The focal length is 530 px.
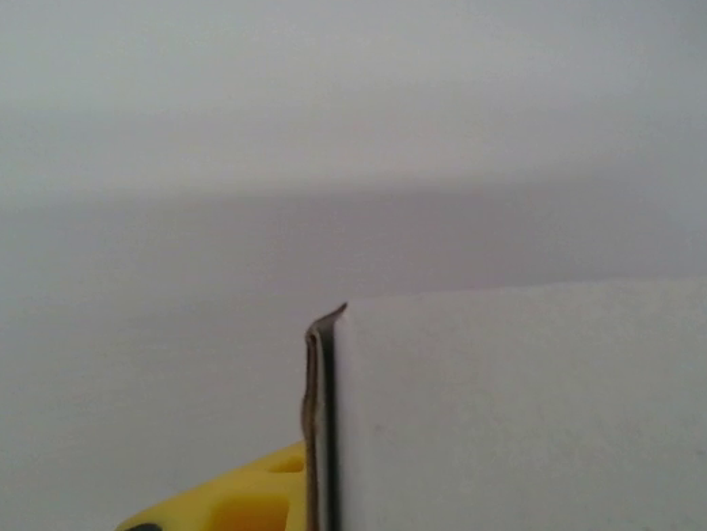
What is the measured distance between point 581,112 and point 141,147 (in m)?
0.313

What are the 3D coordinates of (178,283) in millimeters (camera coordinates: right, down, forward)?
(-77, 8, 231)

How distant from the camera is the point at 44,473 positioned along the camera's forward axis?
18.1cm

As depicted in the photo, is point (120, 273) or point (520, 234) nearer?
point (120, 273)

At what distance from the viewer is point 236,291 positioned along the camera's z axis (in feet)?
0.782

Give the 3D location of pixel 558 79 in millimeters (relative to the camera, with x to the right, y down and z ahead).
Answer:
(157, -143, 410)

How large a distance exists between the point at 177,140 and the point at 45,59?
0.258 ft

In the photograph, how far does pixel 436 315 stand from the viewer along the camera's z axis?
0.062 metres

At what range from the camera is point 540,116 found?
1.244 feet

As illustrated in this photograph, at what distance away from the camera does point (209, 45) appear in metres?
0.308

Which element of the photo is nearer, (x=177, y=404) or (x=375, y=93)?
(x=177, y=404)

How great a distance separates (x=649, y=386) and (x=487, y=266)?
0.799ft

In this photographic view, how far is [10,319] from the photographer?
20.2 centimetres

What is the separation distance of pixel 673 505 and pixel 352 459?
0.028 meters

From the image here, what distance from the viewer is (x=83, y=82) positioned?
0.267 metres

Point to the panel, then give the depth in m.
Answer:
[557, 436], 0.050 m

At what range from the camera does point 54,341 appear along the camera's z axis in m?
0.203
